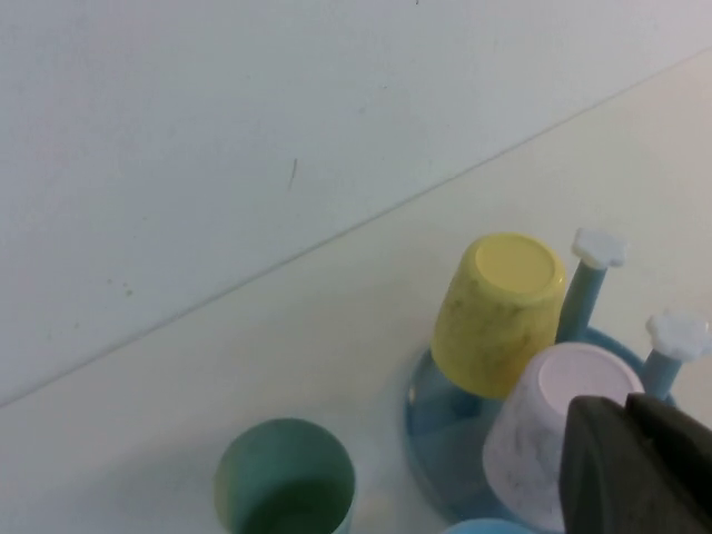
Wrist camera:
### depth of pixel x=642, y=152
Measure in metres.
0.709 metres

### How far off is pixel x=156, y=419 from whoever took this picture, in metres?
0.510 metres

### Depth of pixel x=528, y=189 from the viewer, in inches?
26.6 inches

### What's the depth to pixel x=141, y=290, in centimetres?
52.7 centimetres

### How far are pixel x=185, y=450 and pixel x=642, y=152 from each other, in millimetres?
542 millimetres

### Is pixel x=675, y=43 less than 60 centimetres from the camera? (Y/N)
N

